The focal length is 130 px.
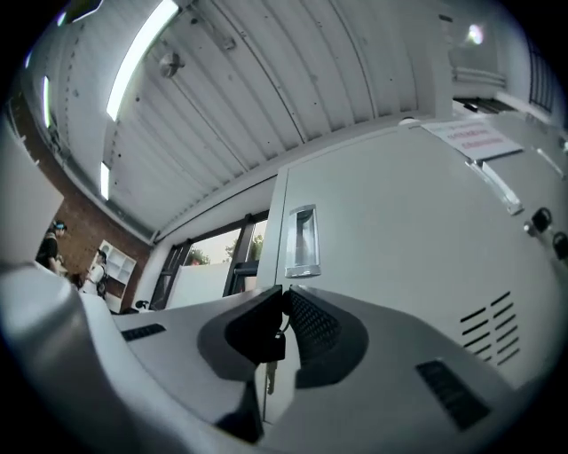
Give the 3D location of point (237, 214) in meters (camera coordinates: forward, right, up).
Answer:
(1.732, -0.661, 0.107)

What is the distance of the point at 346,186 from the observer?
191 millimetres

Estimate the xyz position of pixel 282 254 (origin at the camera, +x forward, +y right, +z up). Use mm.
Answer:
(181, -6, -45)

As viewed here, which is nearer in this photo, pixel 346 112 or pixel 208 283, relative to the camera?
pixel 346 112

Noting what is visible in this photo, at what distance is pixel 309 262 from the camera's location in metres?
0.155

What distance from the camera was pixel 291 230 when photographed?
198 mm

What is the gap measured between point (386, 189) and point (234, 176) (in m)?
1.744

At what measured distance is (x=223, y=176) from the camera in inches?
63.11

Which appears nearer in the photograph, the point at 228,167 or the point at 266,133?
the point at 266,133

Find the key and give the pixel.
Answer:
[269,345]

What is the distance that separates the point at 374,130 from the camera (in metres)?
0.856

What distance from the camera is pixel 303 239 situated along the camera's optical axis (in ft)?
0.586

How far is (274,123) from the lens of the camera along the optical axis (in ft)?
3.624

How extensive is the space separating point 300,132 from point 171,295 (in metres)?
3.031

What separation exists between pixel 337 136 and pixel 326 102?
1.055 ft

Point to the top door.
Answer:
(381, 222)

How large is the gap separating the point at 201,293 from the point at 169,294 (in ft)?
3.718

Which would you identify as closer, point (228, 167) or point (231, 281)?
point (231, 281)

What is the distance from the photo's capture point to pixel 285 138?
122.0 centimetres
